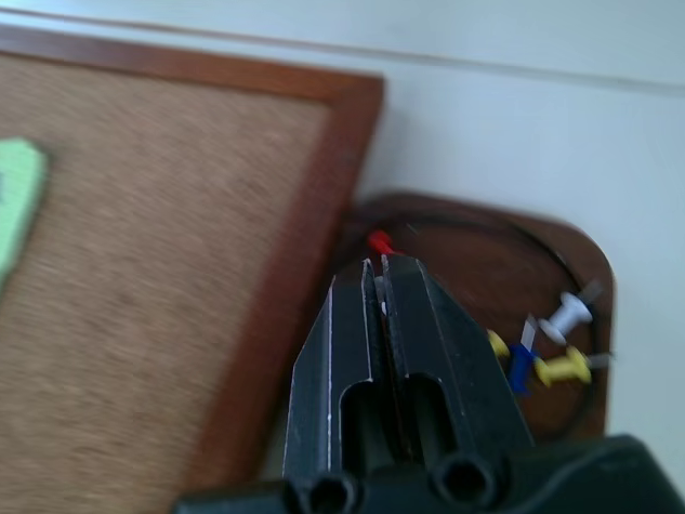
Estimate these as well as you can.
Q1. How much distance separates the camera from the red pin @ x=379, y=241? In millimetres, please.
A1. 149 mm.

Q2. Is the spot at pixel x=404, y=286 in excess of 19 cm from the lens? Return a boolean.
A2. False

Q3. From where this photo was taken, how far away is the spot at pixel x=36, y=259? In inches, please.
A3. 5.8 in.

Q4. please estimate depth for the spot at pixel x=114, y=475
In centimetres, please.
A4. 11.8 cm.

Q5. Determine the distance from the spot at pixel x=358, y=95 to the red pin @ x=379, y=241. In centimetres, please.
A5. 6.3 cm.

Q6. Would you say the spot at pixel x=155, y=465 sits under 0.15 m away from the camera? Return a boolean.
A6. True

